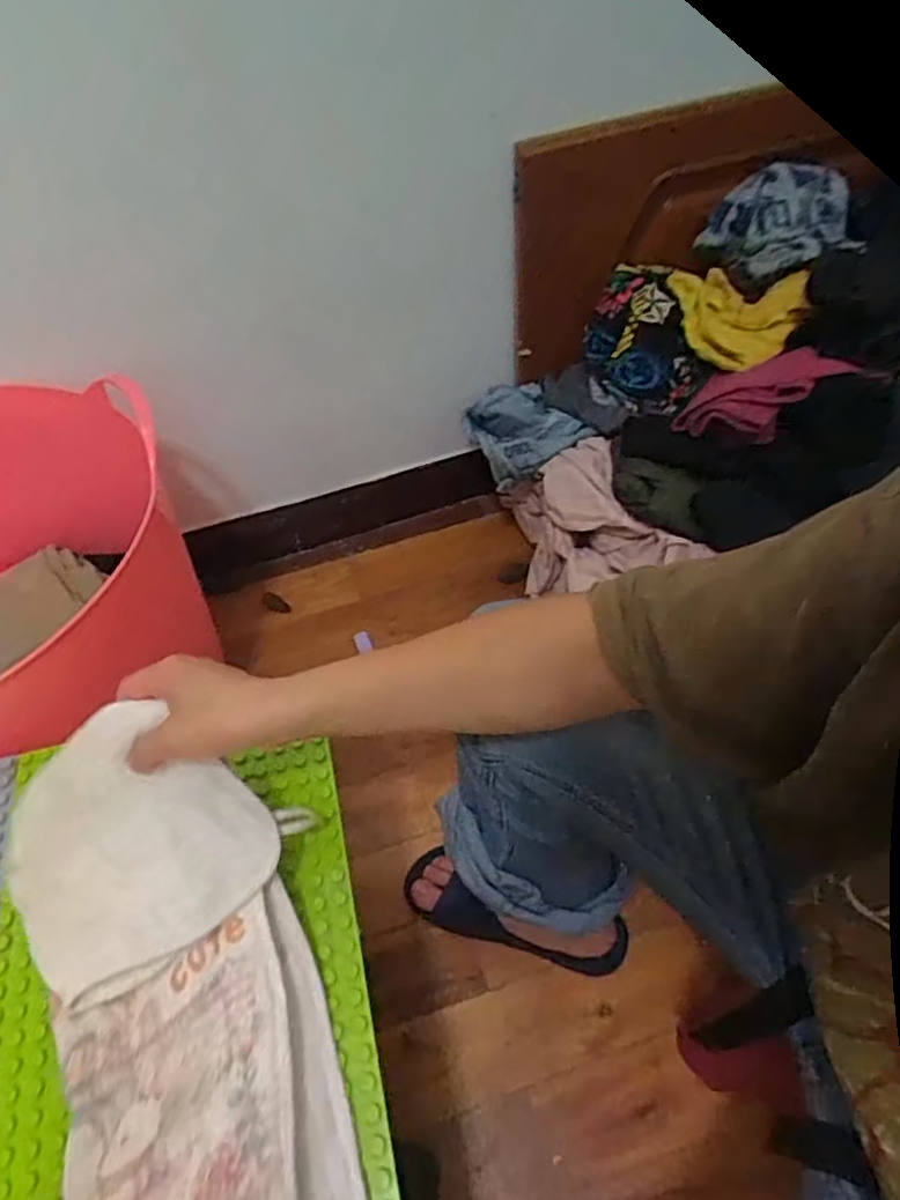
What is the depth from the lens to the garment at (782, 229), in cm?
81.7
